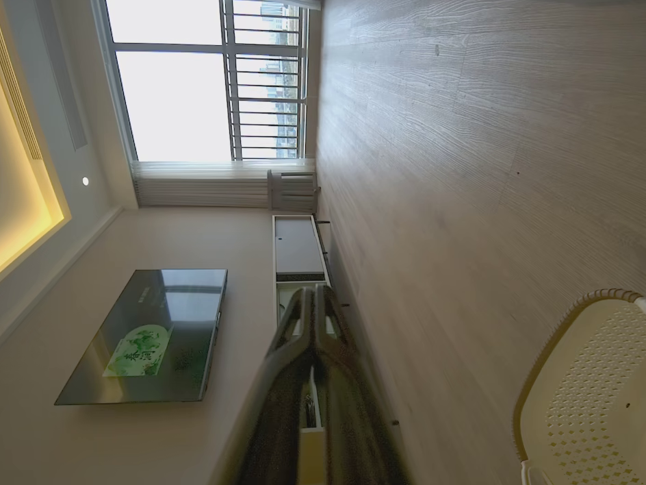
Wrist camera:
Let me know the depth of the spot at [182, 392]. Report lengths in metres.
1.74
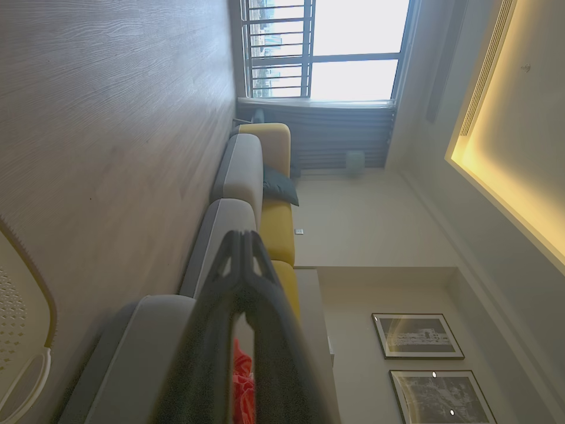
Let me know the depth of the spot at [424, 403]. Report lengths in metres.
2.33
